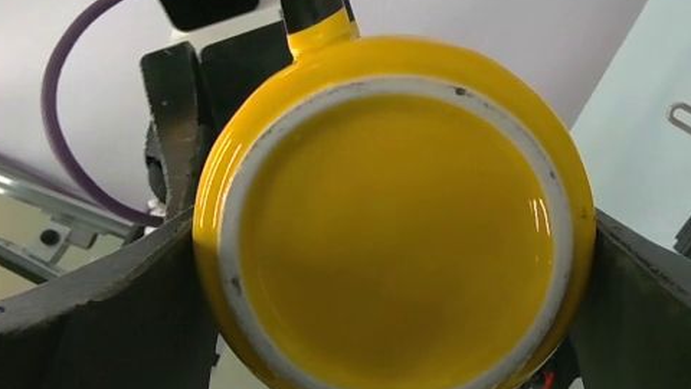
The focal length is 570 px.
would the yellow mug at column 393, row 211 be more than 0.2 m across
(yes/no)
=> no
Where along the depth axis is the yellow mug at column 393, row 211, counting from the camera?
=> That's 0.111 m.
